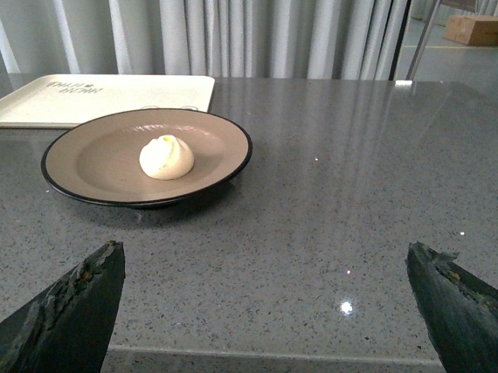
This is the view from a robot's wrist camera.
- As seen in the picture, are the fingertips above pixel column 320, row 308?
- yes
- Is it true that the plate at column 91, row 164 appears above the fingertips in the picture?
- yes
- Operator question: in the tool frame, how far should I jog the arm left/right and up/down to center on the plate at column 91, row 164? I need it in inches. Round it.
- left 6 in; down 4 in
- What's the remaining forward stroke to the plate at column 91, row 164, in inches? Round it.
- 10 in
